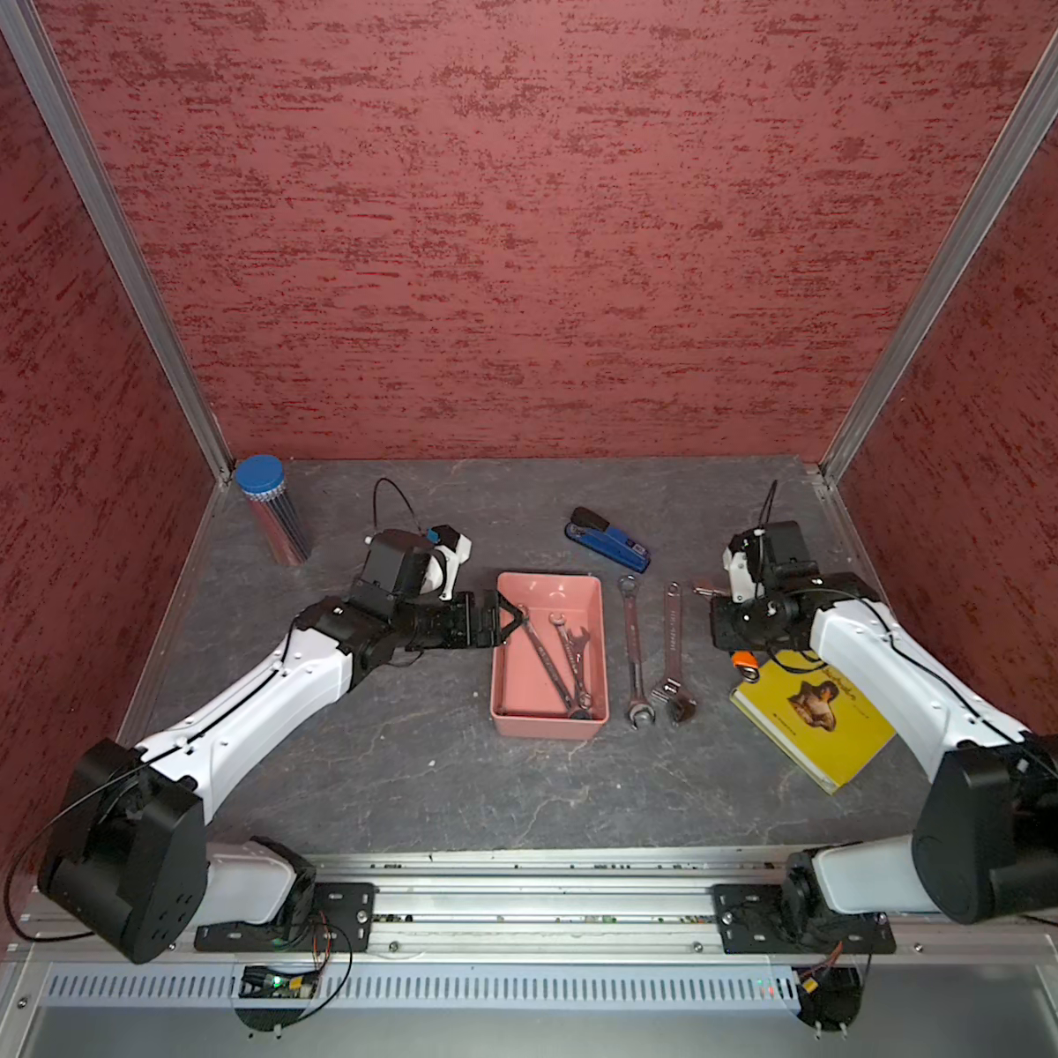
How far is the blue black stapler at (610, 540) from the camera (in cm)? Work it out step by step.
Edges: (570, 519), (651, 560)
True size ≈ 15.1 cm
Apparent size = √((651 − 570)² + (560 − 519)²) = 91 px
Focal length ≈ 640 px
Depth = focal length × true size / apparent size = 640 × 15.1 / 91 = 106.2 cm
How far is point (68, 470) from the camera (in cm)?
82.9
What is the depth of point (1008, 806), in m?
0.42
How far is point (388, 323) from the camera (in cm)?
102.7
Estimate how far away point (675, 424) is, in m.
1.20
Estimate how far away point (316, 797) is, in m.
0.84
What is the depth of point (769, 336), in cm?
105.3
